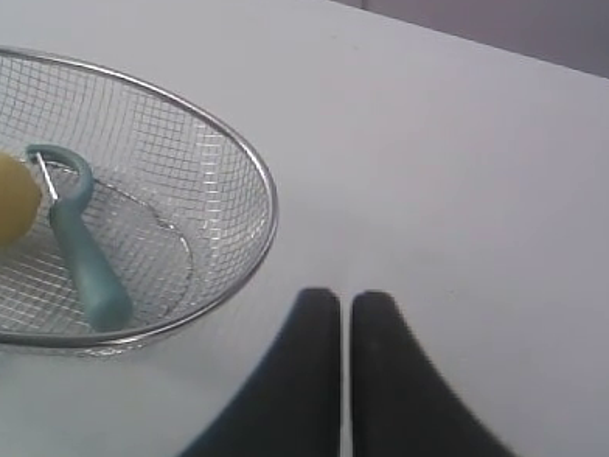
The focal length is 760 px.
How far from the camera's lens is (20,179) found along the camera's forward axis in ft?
1.508

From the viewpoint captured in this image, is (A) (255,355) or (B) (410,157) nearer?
(A) (255,355)

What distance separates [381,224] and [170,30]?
0.938ft

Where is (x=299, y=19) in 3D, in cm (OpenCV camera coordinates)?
(-0.6, -20.1, 72.3)

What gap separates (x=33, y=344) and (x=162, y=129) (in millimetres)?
189

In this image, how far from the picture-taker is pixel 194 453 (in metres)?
0.078

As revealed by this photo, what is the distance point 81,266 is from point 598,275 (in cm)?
33.8

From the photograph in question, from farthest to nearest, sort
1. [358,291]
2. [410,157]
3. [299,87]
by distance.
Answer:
[299,87]
[410,157]
[358,291]

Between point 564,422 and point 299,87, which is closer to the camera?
point 564,422

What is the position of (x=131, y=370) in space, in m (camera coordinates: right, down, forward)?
(-0.094, 0.077, 0.438)

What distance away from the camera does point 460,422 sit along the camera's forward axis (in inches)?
3.23

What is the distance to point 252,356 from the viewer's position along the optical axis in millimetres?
452

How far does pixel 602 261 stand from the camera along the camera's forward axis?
0.537m

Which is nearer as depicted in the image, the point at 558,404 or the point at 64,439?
the point at 64,439

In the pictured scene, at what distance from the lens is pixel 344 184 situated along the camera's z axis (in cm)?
56.4

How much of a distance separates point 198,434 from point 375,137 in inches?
11.12

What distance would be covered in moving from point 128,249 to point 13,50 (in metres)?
0.154

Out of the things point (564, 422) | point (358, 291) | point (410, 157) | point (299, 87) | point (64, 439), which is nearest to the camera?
point (64, 439)

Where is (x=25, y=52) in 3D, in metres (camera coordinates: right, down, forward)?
(-0.184, -0.117, 0.510)

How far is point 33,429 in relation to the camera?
1.340ft

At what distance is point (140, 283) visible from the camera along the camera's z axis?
1.558 feet

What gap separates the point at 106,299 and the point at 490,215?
279 millimetres

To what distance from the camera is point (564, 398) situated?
17.90 inches
